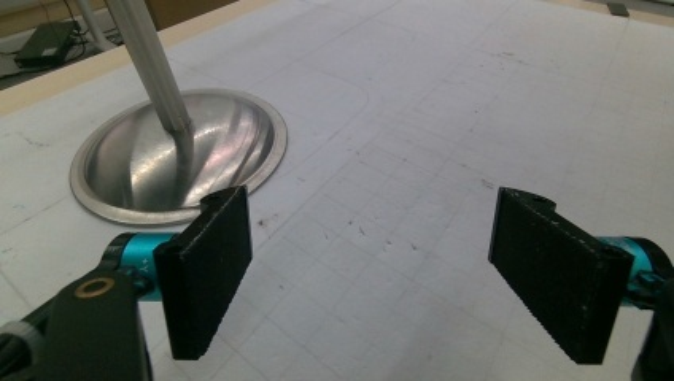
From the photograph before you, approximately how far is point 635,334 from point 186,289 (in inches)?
7.89

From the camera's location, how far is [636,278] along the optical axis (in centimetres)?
7.1

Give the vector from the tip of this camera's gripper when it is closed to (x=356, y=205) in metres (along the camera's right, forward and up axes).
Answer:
(0.003, 0.102, -0.002)

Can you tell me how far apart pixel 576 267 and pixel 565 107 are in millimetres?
278

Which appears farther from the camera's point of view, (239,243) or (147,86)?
(147,86)

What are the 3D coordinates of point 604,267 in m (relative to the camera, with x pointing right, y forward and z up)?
(0.050, 0.064, -0.014)

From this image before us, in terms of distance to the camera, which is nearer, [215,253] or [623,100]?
[215,253]

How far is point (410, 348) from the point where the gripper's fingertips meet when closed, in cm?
8.1

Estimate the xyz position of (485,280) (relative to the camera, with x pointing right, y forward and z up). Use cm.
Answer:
(7.8, 18.1, -4.7)

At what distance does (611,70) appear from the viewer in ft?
1.10

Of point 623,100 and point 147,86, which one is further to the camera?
point 623,100

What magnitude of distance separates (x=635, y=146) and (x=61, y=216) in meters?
0.40

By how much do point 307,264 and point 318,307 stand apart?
1.00 inches

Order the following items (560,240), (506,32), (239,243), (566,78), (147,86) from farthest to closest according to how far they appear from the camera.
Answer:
1. (506,32)
2. (566,78)
3. (147,86)
4. (239,243)
5. (560,240)

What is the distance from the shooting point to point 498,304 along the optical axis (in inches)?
6.76

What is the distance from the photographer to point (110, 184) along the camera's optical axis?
0.716ft

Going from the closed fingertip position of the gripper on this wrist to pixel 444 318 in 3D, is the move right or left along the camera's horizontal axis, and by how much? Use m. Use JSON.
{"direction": "right", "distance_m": 0.042}

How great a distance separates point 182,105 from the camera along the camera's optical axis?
23.2 centimetres

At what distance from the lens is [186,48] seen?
0.36 meters

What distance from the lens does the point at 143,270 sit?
7.5cm

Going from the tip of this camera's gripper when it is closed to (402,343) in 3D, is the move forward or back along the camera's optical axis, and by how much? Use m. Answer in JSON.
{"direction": "forward", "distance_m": 0.045}

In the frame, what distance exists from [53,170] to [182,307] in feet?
0.77

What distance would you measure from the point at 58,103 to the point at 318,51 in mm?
239

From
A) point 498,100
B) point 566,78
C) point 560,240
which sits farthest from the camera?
point 566,78

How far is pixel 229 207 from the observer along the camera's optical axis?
0.09m

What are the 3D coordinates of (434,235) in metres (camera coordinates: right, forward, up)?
(0.056, 0.200, -0.026)

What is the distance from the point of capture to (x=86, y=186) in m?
0.22
